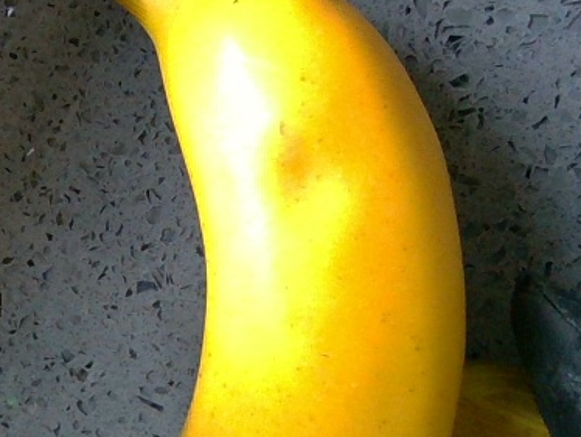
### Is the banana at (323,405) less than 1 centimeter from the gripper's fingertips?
no

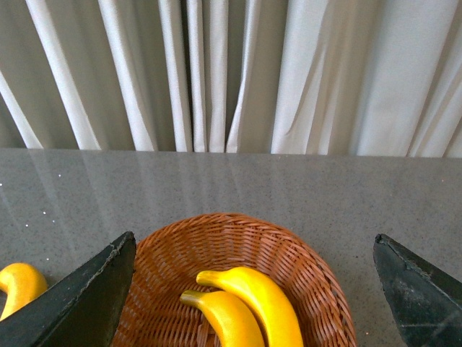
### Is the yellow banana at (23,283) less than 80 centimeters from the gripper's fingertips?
yes

